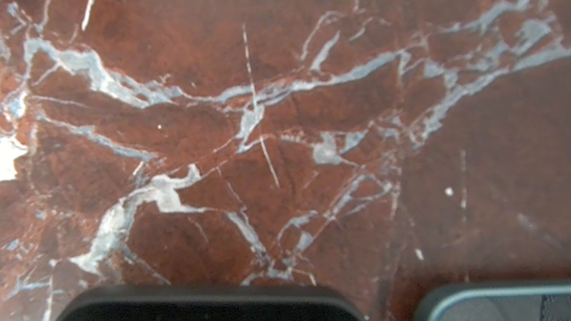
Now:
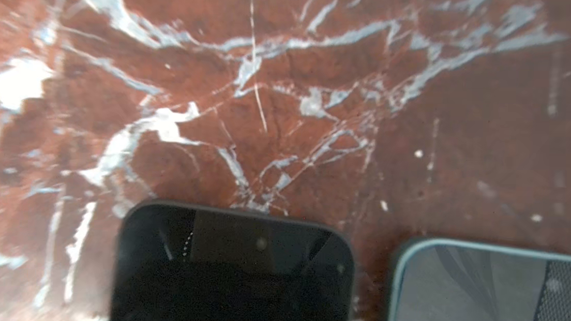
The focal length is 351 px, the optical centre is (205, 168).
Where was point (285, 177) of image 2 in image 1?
[306, 236]
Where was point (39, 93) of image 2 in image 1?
[12, 175]
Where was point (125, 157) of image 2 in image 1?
[121, 236]
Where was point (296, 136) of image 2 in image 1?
[313, 189]
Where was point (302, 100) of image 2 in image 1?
[315, 147]
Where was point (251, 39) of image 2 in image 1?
[250, 86]
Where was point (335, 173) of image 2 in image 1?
[361, 225]
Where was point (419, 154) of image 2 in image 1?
[449, 192]
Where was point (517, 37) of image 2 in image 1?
[535, 54]
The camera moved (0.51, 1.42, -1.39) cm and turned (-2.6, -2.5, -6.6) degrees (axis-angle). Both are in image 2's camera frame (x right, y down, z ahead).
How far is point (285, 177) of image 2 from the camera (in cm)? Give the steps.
In image 1: (306, 236)
Lens distortion: small
With the camera's turn undone = (306, 236) rotated by (2.6, 2.5, 6.6) degrees = (314, 232)
Shift in y = 232 - 177 = 55 px
Pixels from centre = 232 - 168 = 64 px
Depth = (focal length * move down - pixels from centre * move ahead) / shift = (351 * 1.42 - 64 * (-1.39)) / 55 = (498.42 - (-88.96)) / 55 = 587.38 / 55 = 10.7 cm
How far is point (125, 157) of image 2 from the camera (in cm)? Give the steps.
In image 1: (121, 236)
Lens distortion: small
With the camera's turn undone = (121, 236) rotated by (2.6, 2.5, 6.6) degrees = (131, 210)
Shift in y = 210 - 157 = 53 px
Pixels from centre = 210 - 168 = 42 px
Depth = (focal length * move down - pixels from centre * move ahead) / shift = (351 * 1.42 - 42 * (-1.39)) / 53 = (498.42 - (-58.38)) / 53 = 556.8 / 53 = 10.5 cm
